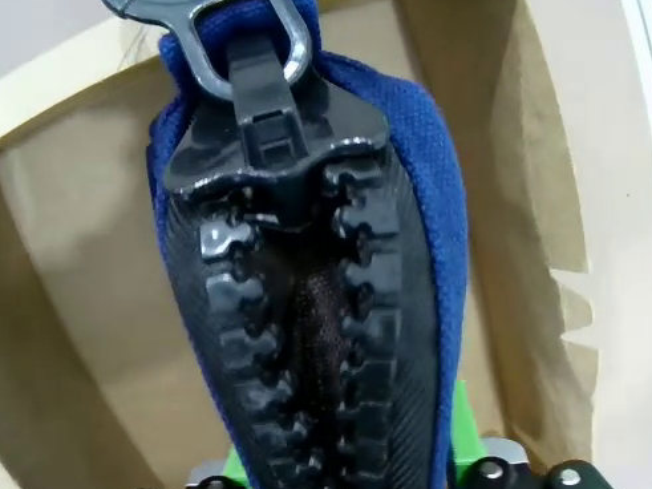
the camera and the box at 72,259 less than 40 cm apart?
a) No
b) Yes
Answer:
b
the camera and the spot at pixel 494,295 less than 50 cm apart?
a) No
b) Yes
Answer:
b
the camera and the spot at pixel 348,164 less than 8 cm apart?
a) No
b) Yes
Answer:
b
